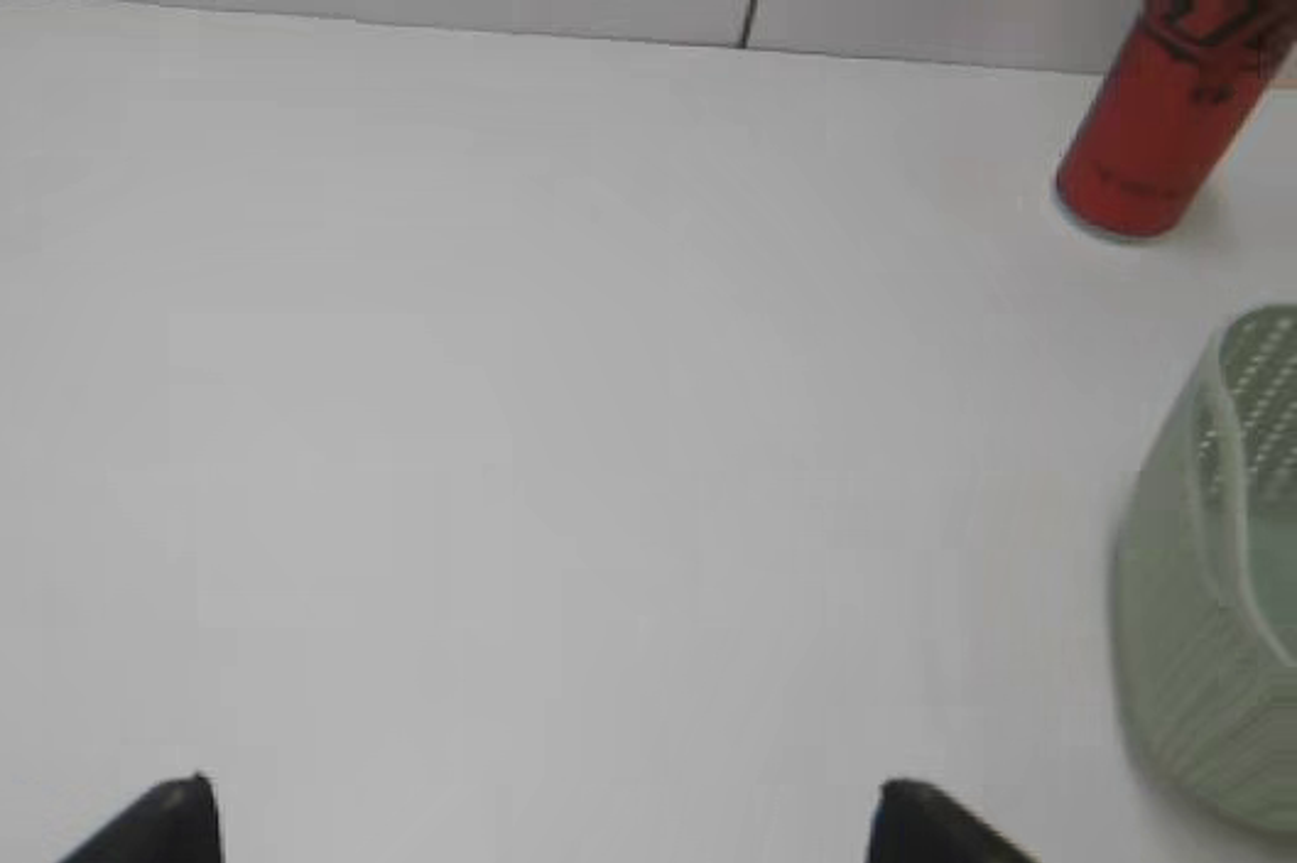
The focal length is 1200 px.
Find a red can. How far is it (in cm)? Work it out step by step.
Position in the image: (1168, 111)
Edges: (1109, 72), (1233, 136)
Apparent span = √((1233 − 1109)² + (136 − 72)²) = 140 px
Actual span ≈ 5.7 cm
Distance from the camera = focal length × actual span / apparent span = 1200 × 5.7 / 140 = 48.9 cm
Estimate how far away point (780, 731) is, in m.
0.39
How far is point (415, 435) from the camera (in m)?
0.45
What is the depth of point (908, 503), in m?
0.45
